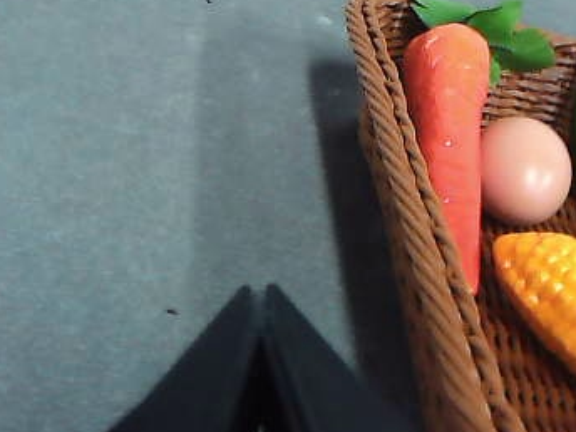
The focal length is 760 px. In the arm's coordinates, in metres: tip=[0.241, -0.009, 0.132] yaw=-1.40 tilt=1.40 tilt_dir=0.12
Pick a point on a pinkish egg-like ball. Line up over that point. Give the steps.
Pinkish egg-like ball: pixel (524, 154)
Where the gripper would land: below the image
Error right in the image ~ 0.135 m
Error up in the image ~ 0.187 m
Image right, in the arm's axes = (cos(yaw), sin(yaw)) = (cos(-1.40), sin(-1.40)) = (0.170, -0.985)
Image up, in the arm's axes = (-sin(yaw), cos(yaw)) = (0.985, 0.170)
Move = error right * image right + error up * image up = 0.135 * (0.170, -0.985) + 0.187 * (0.985, 0.170) = (0.207, -0.101) m
Goal = tip + move = (0.241, -0.009) + (0.207, -0.101) = (0.448, -0.110) m
Distance to move = sqrt(0.207**2 + (-0.101)**2) = 0.230 m
Already lined up (within 0.02 m)? 0.230 >= 0.02, so no
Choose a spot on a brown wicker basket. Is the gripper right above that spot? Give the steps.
Brown wicker basket: pixel (506, 411)
Where the gripper would land: below the image
Error right in the image ~ 0.079 m
Error up in the image ~ 0.038 m
Image right, in the arm's axes = (cos(yaw), sin(yaw)) = (cos(-1.40), sin(-1.40)) = (0.170, -0.985)
Image up, in the arm's axes = (-sin(yaw), cos(yaw)) = (0.985, 0.170)
Move = error right * image right + error up * image up = 0.079 * (0.170, -0.985) + 0.038 * (0.985, 0.170) = (0.051, -0.071) m
Goal = tip + move = (0.241, -0.009) + (0.051, -0.071) = (0.292, -0.080) m
Distance to move = sqrt(0.051**2 + (-0.071)**2) = 0.087 m
Lined up (within 0.02 m)? 0.087 >= 0.02, so no
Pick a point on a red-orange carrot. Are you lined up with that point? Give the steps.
Red-orange carrot: pixel (446, 59)
Where the gripper would land: below the image
Error right in the image ~ 0.100 m
Error up in the image ~ 0.226 m
Image right, in the arm's axes = (cos(yaw), sin(yaw)) = (cos(-1.40), sin(-1.40)) = (0.170, -0.985)
Image up, in the arm's axes = (-sin(yaw), cos(yaw)) = (0.985, 0.170)
Move = error right * image right + error up * image up = 0.100 * (0.170, -0.985) + 0.226 * (0.985, 0.170) = (0.240, -0.060) m
Goal = tip + move = (0.241, -0.009) + (0.240, -0.060) = (0.481, -0.069) m
Distance to move = sqrt(0.240**2 + (-0.060)**2) = 0.247 m
Lined up (within 0.02 m)? 0.247 >= 0.02, so no
